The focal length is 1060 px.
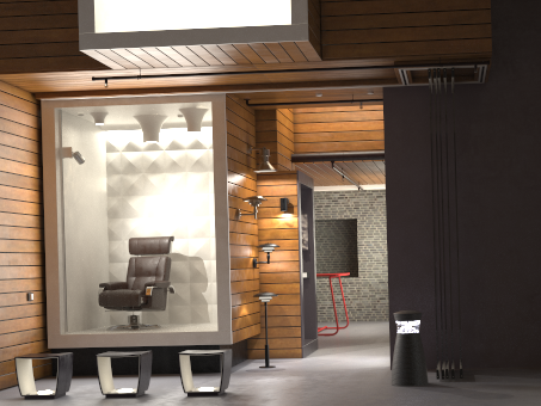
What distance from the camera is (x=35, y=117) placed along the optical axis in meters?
11.7

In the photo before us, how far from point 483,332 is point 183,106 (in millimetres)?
4088

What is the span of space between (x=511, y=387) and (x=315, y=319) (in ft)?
17.0

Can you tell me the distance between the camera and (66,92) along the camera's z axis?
38.1 ft

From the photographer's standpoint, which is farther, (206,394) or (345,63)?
(345,63)

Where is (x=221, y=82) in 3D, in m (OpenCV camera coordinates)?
(-0.50, -1.24, 11.19)

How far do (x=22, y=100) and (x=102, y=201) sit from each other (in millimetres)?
2127

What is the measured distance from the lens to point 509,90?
11098mm

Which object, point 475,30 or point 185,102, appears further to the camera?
point 185,102

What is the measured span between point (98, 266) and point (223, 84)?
3.06 metres

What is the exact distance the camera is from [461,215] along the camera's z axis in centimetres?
1111

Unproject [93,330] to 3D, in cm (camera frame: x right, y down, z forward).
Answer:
(-201, 146, 1233)

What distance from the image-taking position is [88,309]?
12.6m

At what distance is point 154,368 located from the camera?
1165 centimetres

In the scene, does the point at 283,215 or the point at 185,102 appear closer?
the point at 185,102

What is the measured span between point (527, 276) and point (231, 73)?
12.3 ft

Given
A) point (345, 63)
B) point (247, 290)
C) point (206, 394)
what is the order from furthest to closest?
point (247, 290)
point (345, 63)
point (206, 394)

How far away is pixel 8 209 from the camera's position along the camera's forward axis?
10944mm

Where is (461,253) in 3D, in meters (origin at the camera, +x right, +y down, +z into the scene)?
(2.03, 0.54, 11.09)

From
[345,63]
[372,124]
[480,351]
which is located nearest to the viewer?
[345,63]

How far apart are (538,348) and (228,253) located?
344cm

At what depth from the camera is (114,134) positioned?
13.4m

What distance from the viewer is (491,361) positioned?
432 inches
